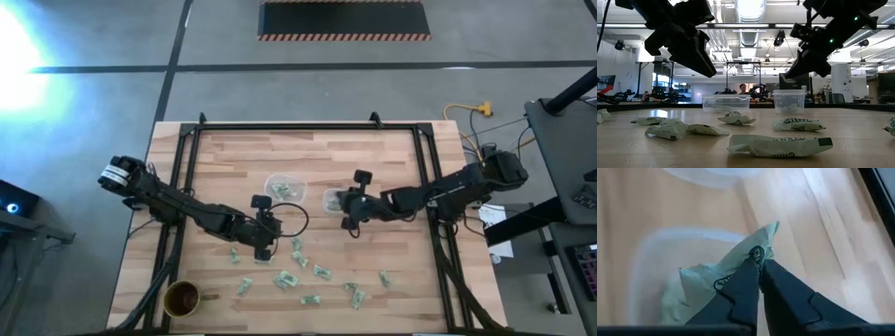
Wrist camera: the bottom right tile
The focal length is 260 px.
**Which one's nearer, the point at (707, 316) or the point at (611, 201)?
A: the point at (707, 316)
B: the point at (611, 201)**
A

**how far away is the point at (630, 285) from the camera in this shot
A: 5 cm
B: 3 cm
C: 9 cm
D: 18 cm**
D

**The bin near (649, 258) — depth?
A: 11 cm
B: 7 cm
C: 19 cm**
C

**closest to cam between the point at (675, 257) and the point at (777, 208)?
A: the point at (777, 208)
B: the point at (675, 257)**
B

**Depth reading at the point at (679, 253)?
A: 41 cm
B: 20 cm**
B

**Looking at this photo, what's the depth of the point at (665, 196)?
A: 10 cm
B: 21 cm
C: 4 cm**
B

